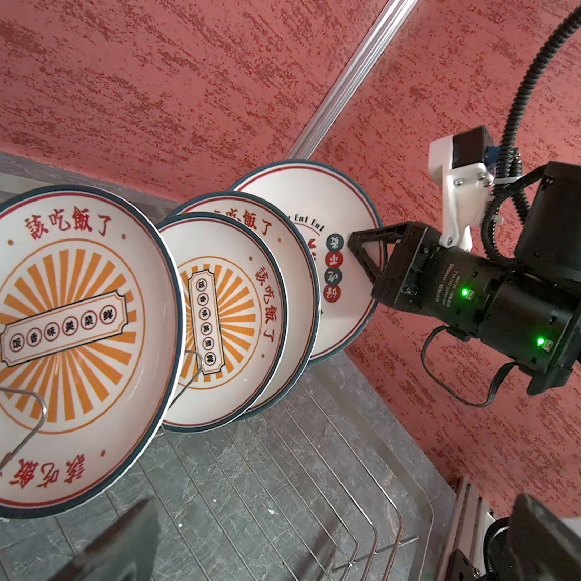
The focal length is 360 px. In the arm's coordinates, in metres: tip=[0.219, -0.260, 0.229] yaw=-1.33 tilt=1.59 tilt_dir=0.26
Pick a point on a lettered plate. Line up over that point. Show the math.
Lettered plate: at (228, 270)
Going straight down, the gripper lands: below the image
Error right in the image ≈ -0.060 m
Error up in the image ≈ 0.243 m
Image right, in the arm's axes = (cos(yaw), sin(yaw)) = (cos(-1.33), sin(-1.33)) = (0.238, -0.971)
Image up, in the arm's axes = (-sin(yaw), cos(yaw)) = (0.971, 0.238)
Move = error right × image right + error up × image up = -0.060 × (0.238, -0.971) + 0.243 × (0.971, 0.238) = (0.222, 0.116) m
New position = tip + move = (0.219, -0.260) + (0.222, 0.116) = (0.441, -0.144) m
Length of the move = √(0.222² + 0.116²) = 0.250 m
Lined up before the move (within 0.02 m)? 0.250 ≥ 0.02, so no
